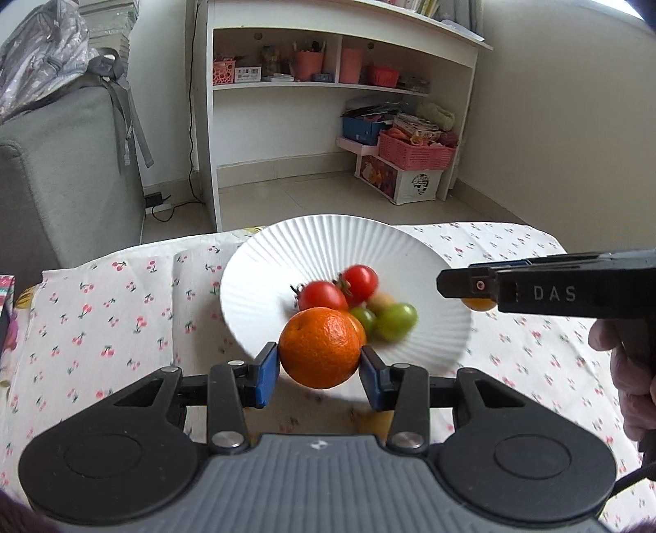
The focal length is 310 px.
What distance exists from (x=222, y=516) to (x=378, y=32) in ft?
3.300

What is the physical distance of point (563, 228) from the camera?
83.4 centimetres

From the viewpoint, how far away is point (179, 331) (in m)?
0.245

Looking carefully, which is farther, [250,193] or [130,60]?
[250,193]

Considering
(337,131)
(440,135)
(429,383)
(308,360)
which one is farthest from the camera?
(337,131)

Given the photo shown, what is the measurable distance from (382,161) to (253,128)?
54.5 centimetres

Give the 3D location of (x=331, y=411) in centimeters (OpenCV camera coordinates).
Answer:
(0.9, 9.5, 20.8)

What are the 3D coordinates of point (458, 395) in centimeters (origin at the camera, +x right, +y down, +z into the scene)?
(4.3, 3.5, 8.2)

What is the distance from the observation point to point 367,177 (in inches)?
51.46

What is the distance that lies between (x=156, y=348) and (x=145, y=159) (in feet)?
1.993

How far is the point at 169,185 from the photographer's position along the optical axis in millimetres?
1024

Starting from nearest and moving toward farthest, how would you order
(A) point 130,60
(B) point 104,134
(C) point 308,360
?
(C) point 308,360 → (B) point 104,134 → (A) point 130,60

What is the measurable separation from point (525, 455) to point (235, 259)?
24.8 cm

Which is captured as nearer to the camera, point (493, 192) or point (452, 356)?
point (452, 356)

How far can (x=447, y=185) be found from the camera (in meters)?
1.197

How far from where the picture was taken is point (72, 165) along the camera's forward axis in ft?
1.000

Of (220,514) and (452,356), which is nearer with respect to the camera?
(220,514)

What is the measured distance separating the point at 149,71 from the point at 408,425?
1166 millimetres

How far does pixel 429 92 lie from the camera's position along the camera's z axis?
108.8 centimetres

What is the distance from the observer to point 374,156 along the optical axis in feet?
3.949

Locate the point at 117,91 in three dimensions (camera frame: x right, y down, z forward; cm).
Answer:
(-44.7, -42.2, 47.0)

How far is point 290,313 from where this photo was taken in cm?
25.1

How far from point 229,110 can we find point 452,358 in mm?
1172
